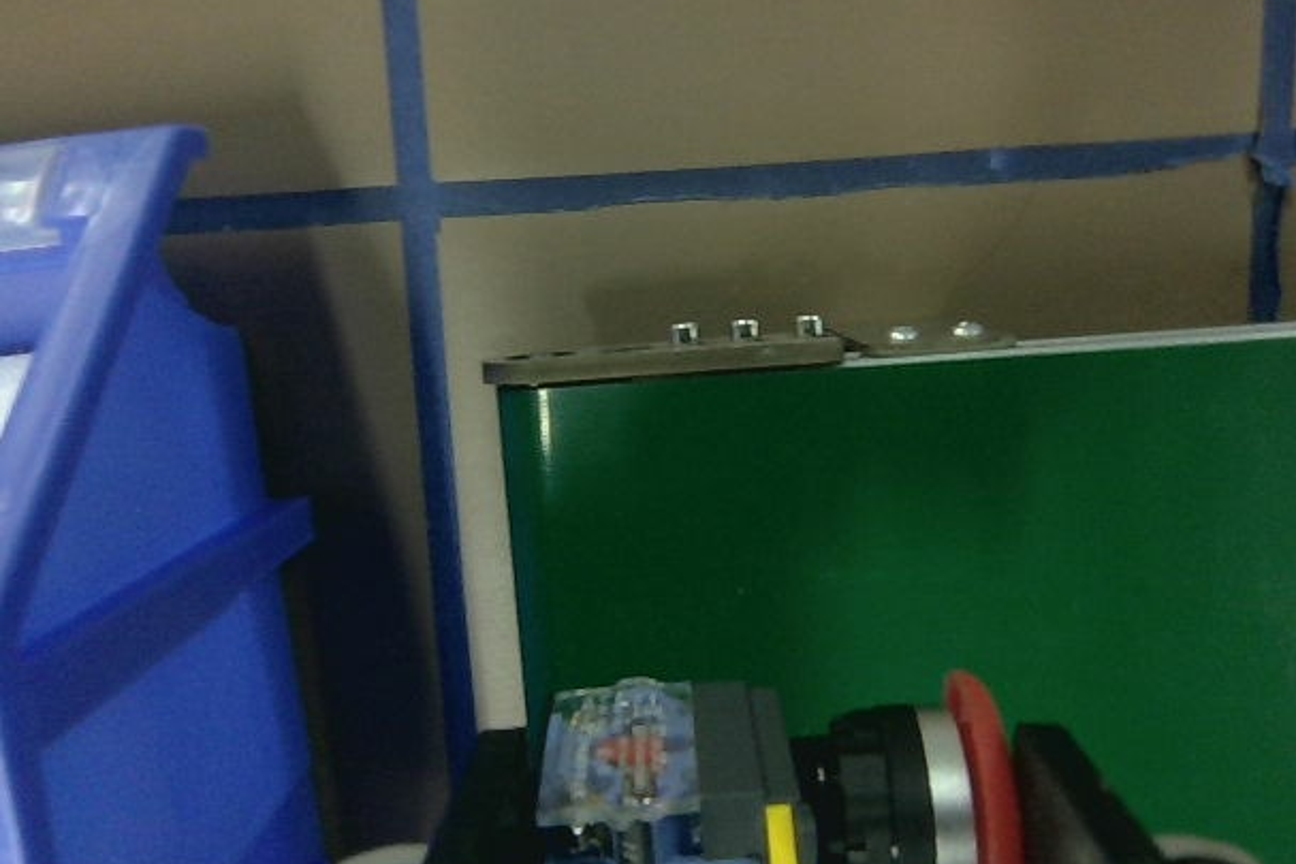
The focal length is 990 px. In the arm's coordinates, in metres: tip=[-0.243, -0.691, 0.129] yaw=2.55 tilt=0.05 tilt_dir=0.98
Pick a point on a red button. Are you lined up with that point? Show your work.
Red button: at (985, 798)
Spot straight below the gripper: (765, 767)
Error right in the picture ≈ 0.031 m
Error up in the picture ≈ 0.004 m
Picture right, in the arm's axes = (cos(yaw), sin(yaw)) = (cos(2.55), sin(2.55)) = (-0.830, 0.558)
Picture up, in the arm's axes = (-sin(yaw), cos(yaw)) = (-0.558, -0.830)
Move = error right × picture right + error up × picture up = 0.031 × (-0.830, 0.558) + 0.004 × (-0.558, -0.830) = (-0.028, 0.014) m
New position = tip + move = (-0.243, -0.691) + (-0.028, 0.014) = (-0.271, -0.677) m
Distance to move = √((-0.028)² + 0.014²) = 0.031 m
Lined up (within 0.02 m)? 0.031 ≥ 0.02, so no
